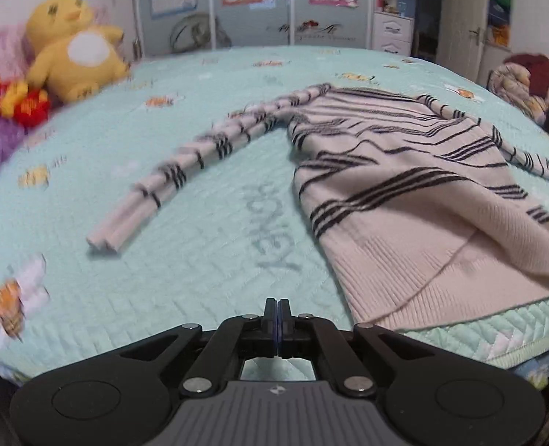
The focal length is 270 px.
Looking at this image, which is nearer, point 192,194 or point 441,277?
point 441,277

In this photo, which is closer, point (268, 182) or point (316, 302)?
point (316, 302)

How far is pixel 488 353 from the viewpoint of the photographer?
0.466 ft

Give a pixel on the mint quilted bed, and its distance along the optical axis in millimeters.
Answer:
[208, 254], 232 millimeters

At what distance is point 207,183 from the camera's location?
31.6cm

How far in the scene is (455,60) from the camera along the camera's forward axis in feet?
6.895

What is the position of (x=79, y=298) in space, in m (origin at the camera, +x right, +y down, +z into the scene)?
(-0.174, 0.064, 0.192)

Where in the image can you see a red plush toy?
(24, 103)

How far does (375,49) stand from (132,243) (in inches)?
100.41

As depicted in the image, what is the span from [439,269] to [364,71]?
0.860m

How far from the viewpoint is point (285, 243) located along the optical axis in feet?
0.788

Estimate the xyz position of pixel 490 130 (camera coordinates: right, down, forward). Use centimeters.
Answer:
(41.2, -18.6, 38.3)

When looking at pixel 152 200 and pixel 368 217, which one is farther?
pixel 152 200

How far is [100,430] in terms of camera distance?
35mm

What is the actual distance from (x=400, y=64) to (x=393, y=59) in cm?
12.5

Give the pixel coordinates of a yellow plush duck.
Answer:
(74, 51)

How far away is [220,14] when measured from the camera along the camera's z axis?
1787 mm

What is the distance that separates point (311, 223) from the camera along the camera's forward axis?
0.804 feet

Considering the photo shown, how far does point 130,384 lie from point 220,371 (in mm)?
24

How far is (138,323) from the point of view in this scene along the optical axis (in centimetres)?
17.7
